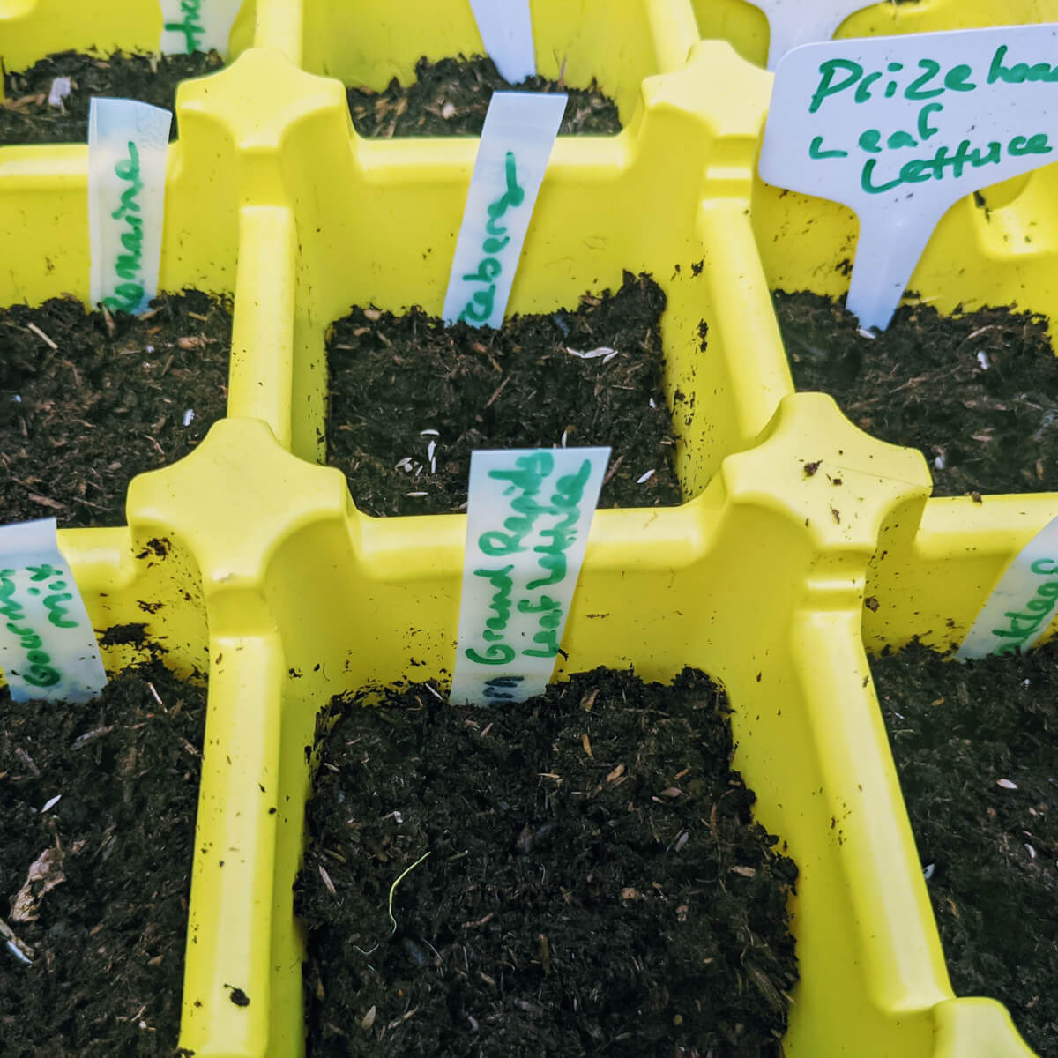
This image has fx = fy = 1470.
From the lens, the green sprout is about seventeen centimetres away.
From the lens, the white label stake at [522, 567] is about seventeen centimetres away.
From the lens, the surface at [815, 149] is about twenty-one centimetres away.
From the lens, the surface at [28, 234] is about twenty-two centimetres away.
